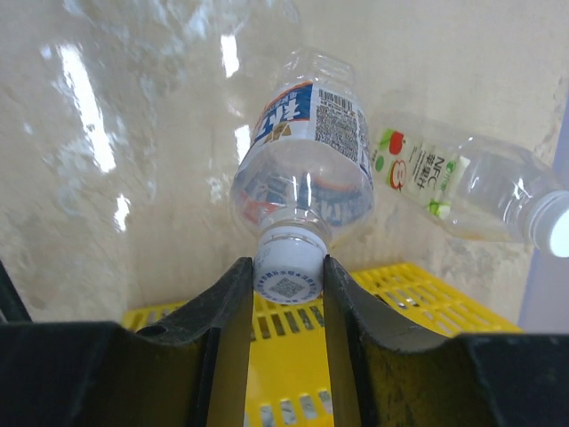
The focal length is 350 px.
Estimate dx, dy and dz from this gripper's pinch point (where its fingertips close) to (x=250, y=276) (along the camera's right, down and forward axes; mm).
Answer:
(-13, 2, -26)

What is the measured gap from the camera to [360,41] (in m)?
0.363

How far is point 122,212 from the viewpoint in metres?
0.367

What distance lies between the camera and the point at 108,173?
350mm

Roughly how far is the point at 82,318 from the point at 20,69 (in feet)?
0.869

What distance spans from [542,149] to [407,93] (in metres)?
0.239

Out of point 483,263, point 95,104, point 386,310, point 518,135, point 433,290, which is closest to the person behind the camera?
point 386,310

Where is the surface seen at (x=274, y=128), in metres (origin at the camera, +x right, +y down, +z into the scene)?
(-0.008, -0.044, 0.169)

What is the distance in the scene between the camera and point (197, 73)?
335 millimetres

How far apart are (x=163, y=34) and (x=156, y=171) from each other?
5.08 inches

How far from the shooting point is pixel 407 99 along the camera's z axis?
0.402 metres

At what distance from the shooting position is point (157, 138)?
349mm

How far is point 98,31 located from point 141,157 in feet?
0.375

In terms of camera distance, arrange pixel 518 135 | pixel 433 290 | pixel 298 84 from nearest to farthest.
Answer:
pixel 298 84 < pixel 433 290 < pixel 518 135

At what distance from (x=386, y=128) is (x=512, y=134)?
221 mm

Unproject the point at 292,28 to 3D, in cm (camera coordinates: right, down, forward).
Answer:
(0.1, -18.7, 34.2)

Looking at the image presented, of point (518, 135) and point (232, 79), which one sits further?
point (518, 135)

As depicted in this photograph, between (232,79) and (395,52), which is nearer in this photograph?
(232,79)

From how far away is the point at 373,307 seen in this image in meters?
0.089

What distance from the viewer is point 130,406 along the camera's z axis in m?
0.039

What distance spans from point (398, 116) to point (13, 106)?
1.240 feet

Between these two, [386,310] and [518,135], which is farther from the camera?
[518,135]

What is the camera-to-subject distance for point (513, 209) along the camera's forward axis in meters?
0.240

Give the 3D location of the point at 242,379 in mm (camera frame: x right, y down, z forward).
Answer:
(-15, 48, 104)

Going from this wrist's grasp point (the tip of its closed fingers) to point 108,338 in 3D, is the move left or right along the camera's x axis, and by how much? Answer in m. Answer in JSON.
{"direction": "left", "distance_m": 0.017}

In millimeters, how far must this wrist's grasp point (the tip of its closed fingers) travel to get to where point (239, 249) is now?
279

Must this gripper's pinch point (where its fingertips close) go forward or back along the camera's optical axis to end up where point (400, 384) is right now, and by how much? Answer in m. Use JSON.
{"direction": "back", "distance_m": 0.099}
